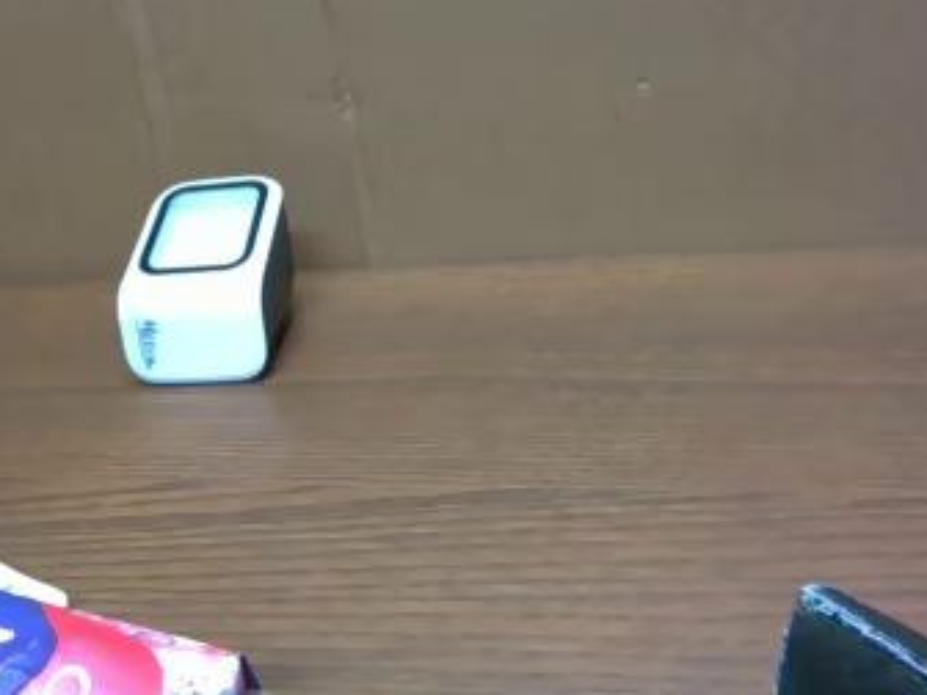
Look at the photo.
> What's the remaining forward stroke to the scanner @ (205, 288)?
40.2 centimeters
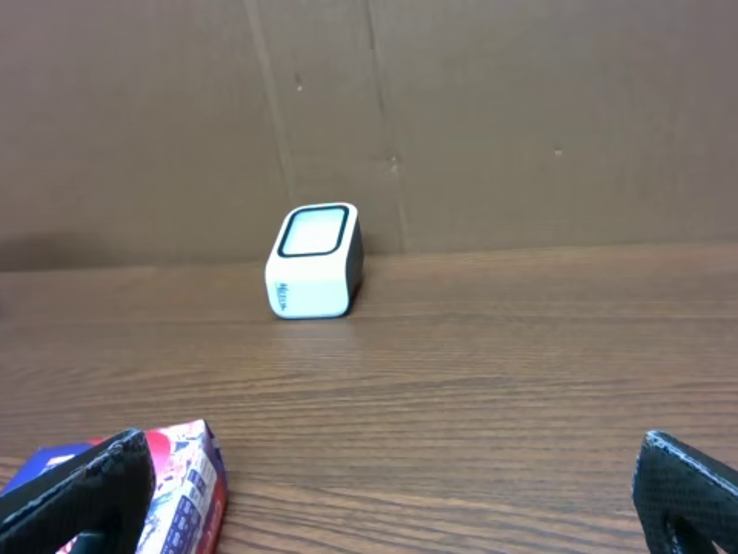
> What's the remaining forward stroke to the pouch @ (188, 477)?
12.7 centimeters
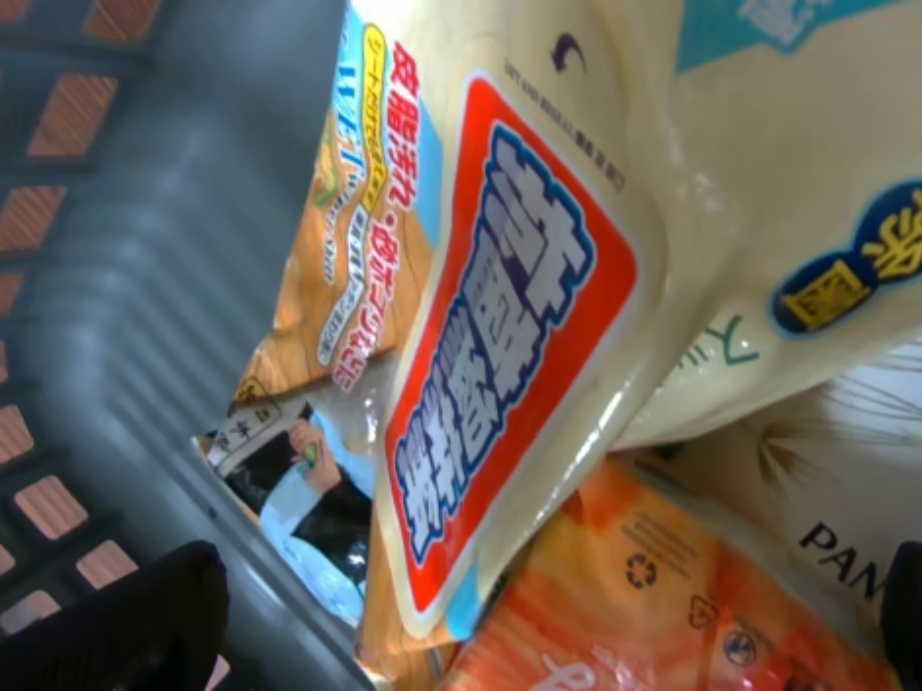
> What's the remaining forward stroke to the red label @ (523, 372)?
0.7 centimeters
